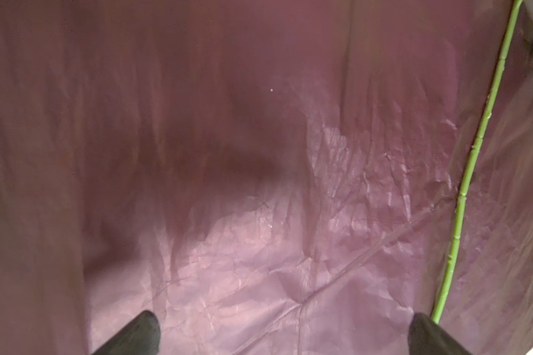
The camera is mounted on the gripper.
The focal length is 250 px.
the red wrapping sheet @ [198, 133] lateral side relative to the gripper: Left
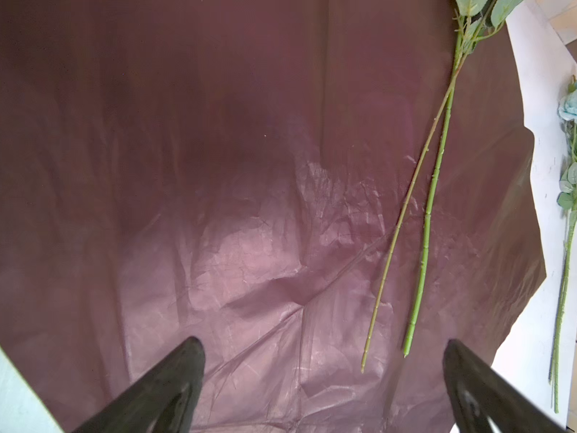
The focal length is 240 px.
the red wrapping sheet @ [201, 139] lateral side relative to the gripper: Left
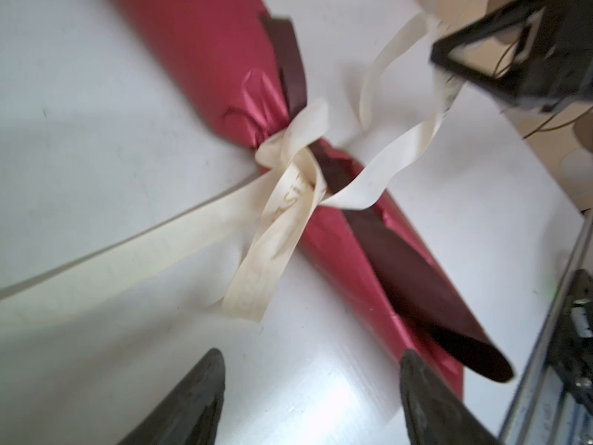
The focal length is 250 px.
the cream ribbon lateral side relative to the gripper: Left
